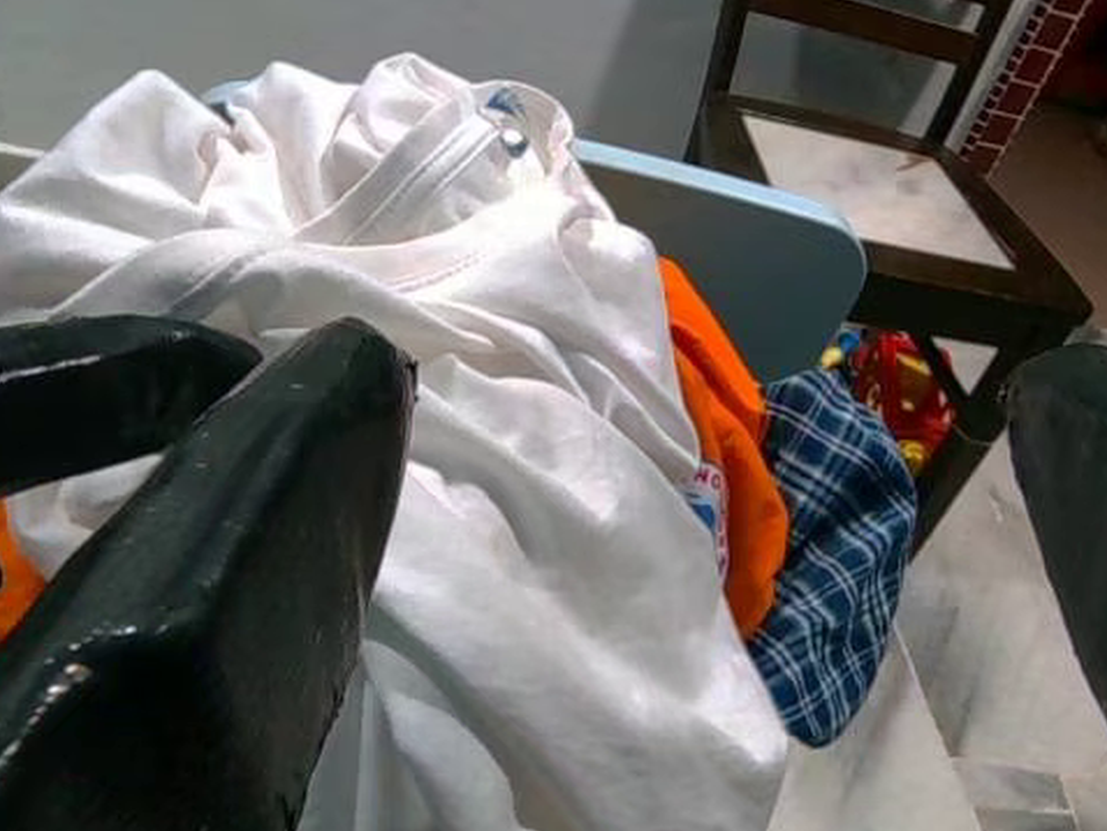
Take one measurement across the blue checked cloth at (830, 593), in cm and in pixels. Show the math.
True size ~ 14.6 cm
Edges: (821, 744), (844, 386)
Size in the image = sqrt((844 - 821)**2 + (744 - 386)**2) = 359 px
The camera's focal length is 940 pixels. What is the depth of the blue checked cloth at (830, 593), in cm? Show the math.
Distance = focal length * true size / size in the image = 940 * 14.6 / 359 = 38.2 cm
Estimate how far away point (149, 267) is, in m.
0.243
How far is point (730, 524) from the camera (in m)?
0.367
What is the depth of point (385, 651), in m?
0.195
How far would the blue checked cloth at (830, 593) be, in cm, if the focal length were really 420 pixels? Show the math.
Distance = focal length * true size / size in the image = 420 * 14.6 / 359 = 17.1 cm
